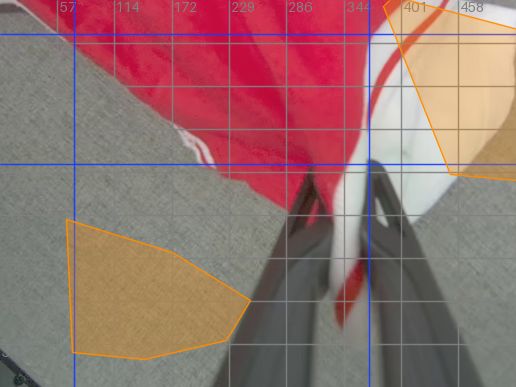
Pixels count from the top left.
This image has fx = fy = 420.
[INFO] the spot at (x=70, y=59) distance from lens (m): 0.195
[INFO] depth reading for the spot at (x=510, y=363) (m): 0.175
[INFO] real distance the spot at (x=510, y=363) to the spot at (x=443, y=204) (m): 0.078
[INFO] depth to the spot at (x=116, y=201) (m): 0.196
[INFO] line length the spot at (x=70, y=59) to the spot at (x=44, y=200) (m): 0.062
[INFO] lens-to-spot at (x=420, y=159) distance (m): 0.153
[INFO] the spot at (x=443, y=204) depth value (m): 0.174
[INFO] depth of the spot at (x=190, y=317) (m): 0.196
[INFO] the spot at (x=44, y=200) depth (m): 0.202
